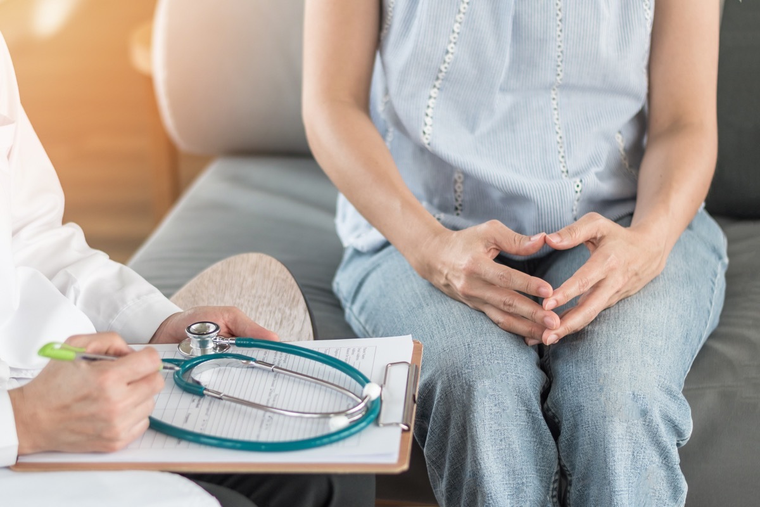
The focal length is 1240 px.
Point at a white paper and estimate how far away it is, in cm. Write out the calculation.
Location: (277, 397)
Opposite edges: (19, 461), (405, 385)
Span in pixels = sqrt((405 - 19)^2 + (461 - 385)^2) = 393 px
Real span: about 30.1 cm
Depth = focal length * real span / span in pixels = 1240 * 30.1 / 393 = 95.0 cm
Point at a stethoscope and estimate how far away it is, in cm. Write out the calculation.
Location: (218, 357)
Opposite edges: (166, 361), (377, 414)
Span in pixels = sqrt((377 - 166)^2 + (414 - 361)^2) = 218 px
Real span: about 17.1 cm
Depth = focal length * real span / span in pixels = 1240 * 17.1 / 218 = 97.3 cm
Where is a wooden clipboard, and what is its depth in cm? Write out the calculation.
Location: (269, 468)
Opposite edges: (11, 468), (411, 428)
Span in pixels = sqrt((411 - 11)^2 + (468 - 428)^2) = 402 px
Real span: about 28.7 cm
Depth = focal length * real span / span in pixels = 1240 * 28.7 / 402 = 88.5 cm
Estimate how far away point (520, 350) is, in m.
1.151
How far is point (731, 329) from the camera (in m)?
1.310
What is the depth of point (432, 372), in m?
1.145
